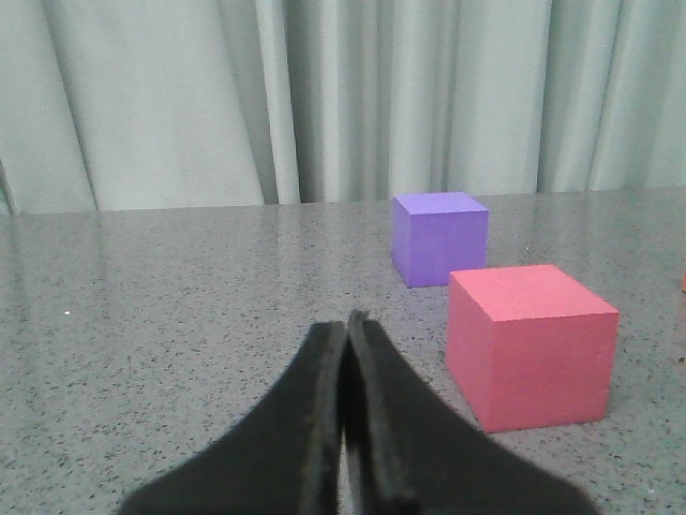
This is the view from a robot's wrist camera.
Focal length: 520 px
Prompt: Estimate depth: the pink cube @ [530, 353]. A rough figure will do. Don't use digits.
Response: Twenty-four centimetres

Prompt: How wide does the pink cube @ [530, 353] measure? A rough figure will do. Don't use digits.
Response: Nine centimetres

